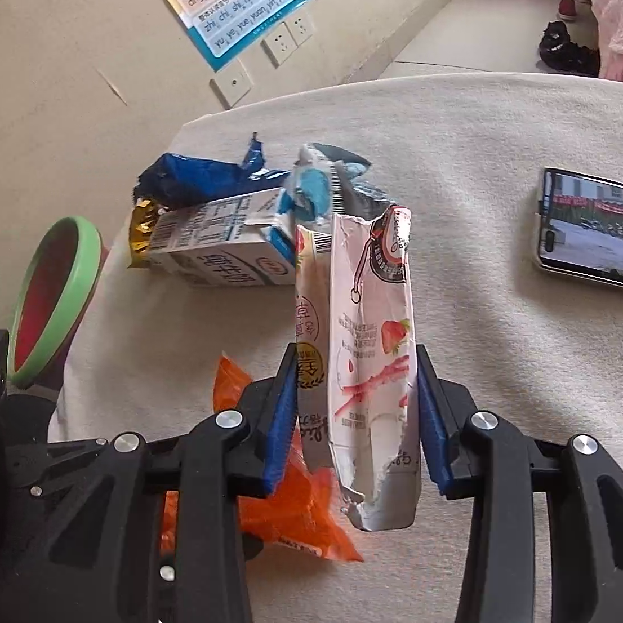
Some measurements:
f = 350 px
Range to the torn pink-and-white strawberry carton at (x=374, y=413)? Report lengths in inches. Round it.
4 inches

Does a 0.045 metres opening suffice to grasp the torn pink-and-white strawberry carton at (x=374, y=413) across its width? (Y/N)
Y

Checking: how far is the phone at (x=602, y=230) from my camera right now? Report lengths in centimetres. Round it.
16 centimetres

